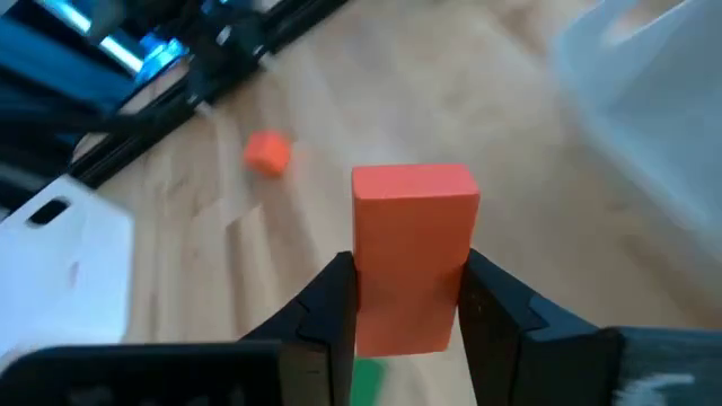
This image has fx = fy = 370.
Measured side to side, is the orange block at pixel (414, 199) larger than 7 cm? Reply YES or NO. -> NO
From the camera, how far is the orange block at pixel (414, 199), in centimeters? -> about 9 cm
